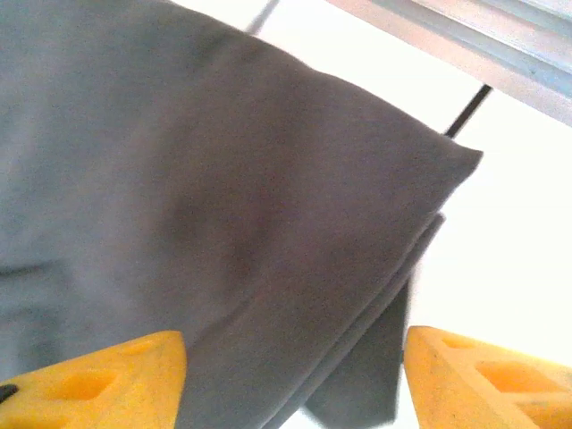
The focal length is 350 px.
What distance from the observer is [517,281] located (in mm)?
114

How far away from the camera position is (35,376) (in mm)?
67

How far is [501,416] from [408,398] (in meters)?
0.074

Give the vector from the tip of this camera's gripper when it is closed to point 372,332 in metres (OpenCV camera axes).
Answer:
(0.028, 0.005, 0.029)

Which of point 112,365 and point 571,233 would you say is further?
point 571,233

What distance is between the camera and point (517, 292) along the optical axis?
0.113 meters

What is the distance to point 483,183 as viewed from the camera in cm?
12.1

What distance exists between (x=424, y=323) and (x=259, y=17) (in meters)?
0.147

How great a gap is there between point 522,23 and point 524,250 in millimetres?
81

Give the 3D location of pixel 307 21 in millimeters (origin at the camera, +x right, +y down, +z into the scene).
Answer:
(10, -86, 153)

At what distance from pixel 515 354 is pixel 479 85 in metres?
0.096

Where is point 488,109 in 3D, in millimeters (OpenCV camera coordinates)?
(72, -38, 123)

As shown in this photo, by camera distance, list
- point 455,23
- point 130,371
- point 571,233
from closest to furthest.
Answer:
point 130,371 → point 571,233 → point 455,23

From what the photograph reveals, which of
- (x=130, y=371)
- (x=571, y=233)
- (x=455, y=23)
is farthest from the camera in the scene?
(x=455, y=23)

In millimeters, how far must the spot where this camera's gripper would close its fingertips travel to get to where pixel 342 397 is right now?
44

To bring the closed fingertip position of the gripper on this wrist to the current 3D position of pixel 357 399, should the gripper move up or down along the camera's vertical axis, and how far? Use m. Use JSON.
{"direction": "down", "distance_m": 0.028}

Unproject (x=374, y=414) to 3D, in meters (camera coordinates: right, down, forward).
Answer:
(0.030, 0.066, 0.119)

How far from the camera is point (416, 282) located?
0.124 m

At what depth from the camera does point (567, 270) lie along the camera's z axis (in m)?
0.109

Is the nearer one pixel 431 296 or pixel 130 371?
pixel 130 371

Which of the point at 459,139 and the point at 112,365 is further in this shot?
the point at 459,139

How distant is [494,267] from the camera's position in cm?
11.6

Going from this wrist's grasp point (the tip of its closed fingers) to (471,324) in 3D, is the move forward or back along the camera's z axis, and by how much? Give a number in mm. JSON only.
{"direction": "forward", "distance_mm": 23}

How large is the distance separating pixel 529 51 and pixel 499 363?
11.1cm

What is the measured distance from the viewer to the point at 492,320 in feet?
0.375

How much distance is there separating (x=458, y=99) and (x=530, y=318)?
0.078 m

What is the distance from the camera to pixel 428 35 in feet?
0.444
